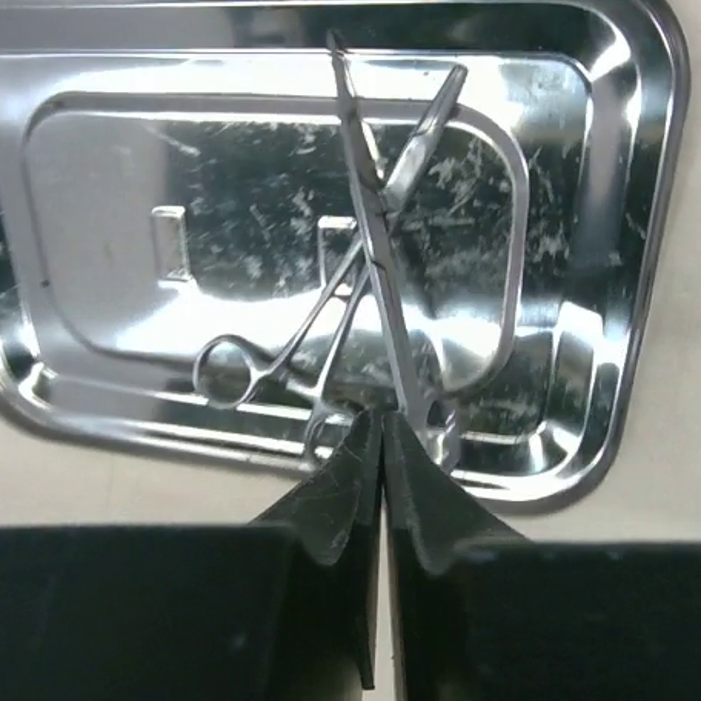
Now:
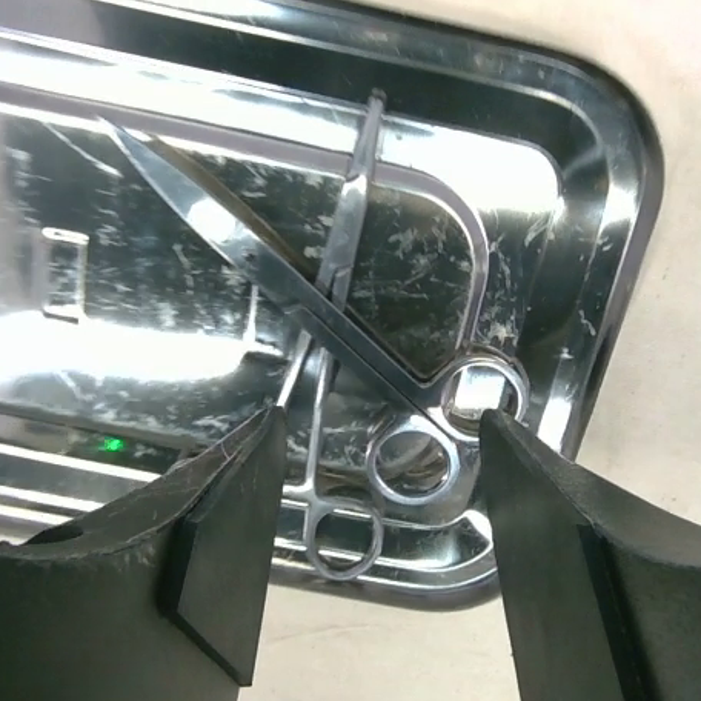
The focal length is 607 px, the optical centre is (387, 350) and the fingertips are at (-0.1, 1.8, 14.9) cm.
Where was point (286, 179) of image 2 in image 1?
[331, 132]
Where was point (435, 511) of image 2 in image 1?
[513, 425]
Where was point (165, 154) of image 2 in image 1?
[229, 129]
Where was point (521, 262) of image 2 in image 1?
[562, 173]
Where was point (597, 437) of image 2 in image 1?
[661, 340]
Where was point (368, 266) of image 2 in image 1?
[414, 200]
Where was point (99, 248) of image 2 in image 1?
[193, 218]
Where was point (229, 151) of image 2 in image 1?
[281, 116]
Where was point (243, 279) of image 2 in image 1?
[310, 227]
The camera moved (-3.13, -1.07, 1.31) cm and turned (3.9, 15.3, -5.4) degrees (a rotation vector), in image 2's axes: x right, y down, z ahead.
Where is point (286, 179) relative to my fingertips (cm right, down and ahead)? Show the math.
Match in image 1: (331, 132)
Lens distortion: small
With the camera's turn undone = (331, 132) rotated by (-3.9, -15.3, 5.4) degrees = (183, 154)
Shift in x = 183 - 286 = -103 px
Pixels from centre = 183 - 387 = -204 px
Depth = (focal length * move right - pixels from centre * move ahead) / shift = (607 * (-3.13) - (-204) * 1.31) / (-103) = (-1899.91 - (-267.24)) / (-103) = -1632.67 / (-103) = 15.9 cm
Right of the camera = (x - centre x) * depth / focal length = (286 - 387) * 15.9 / 607 = -2.6 cm
Down from the camera = (y - centre y) * depth / focal length = (179 - 350) * 15.9 / 607 = -4.5 cm
From the fingertips = (right, down, depth) - fingertips = (-2.6, -4.5, 15.9) - (-0.1, 1.8, 14.9) = (-2.5, -6.3, 1.0) cm
Between the fingers? no
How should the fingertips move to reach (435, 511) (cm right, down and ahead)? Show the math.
Match in image 1: (513, 425)
Lens distortion: small
With the camera's turn undone = (513, 425) rotated by (-3.9, -15.3, 5.4) degrees = (340, 470)
Shift in x = 340 - 435 = -95 px
Pixels from centre = 340 - 387 = -47 px
Depth = (focal length * move right - pixels from centre * move ahead) / shift = (607 * (-3.13) - (-47) * 1.31) / (-95) = (-1899.91 - (-61.57)) / (-95) = -1838.34 / (-95) = 19.4 cm
Right of the camera = (x - centre x) * depth / focal length = (435 - 387) * 19.4 / 607 = 1.5 cm
Down from the camera = (y - centre y) * depth / focal length = (511 - 350) * 19.4 / 607 = 5.1 cm
From the fingertips = (right, down, depth) - fingertips = (1.5, 5.1, 19.4) - (-0.1, 1.8, 14.9) = (1.6, 3.3, 4.5) cm
Between the fingers? no
